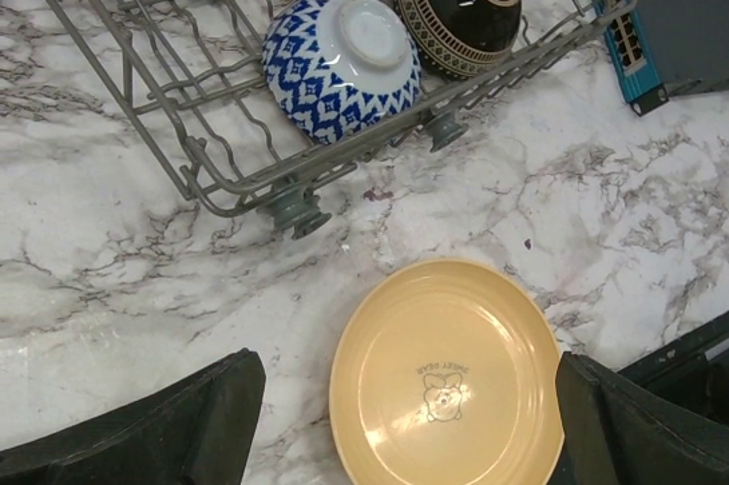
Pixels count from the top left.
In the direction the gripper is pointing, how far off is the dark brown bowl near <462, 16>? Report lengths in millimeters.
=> I'd say 337mm.
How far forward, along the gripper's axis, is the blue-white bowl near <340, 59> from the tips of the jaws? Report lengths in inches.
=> Around 9.8in to go.
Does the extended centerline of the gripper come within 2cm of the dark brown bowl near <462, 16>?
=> no
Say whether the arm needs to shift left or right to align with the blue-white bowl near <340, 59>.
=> Pretty sure it's left.
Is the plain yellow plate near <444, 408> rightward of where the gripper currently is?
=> yes
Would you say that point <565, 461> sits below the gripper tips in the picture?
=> Yes.
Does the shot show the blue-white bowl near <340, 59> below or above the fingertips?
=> The blue-white bowl near <340, 59> appears above the fingertips in the shot.
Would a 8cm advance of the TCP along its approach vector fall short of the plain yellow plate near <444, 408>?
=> yes
